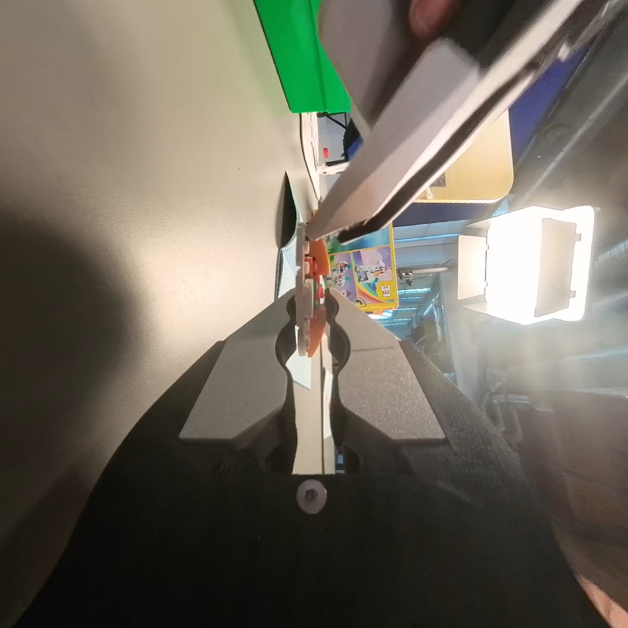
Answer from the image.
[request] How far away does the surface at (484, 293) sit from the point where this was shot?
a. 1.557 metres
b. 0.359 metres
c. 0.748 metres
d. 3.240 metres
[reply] c.
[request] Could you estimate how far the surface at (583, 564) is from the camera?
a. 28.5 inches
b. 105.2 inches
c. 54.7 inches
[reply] b.
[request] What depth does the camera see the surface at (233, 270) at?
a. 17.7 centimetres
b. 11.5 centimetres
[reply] a.
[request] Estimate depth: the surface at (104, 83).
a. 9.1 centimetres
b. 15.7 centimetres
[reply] a.
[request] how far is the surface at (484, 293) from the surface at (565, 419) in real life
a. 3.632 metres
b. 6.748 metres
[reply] a.
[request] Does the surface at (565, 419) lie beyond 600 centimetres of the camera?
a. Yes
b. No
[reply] b.
